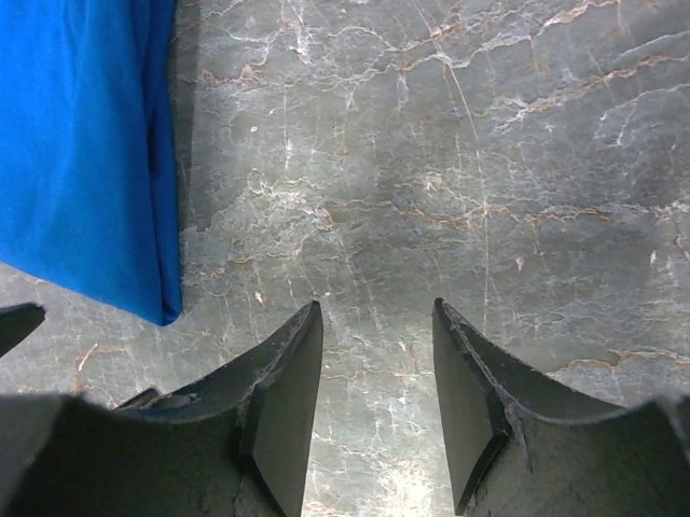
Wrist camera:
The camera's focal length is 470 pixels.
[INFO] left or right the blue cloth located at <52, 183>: Left
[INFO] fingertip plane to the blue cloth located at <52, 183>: 87 mm
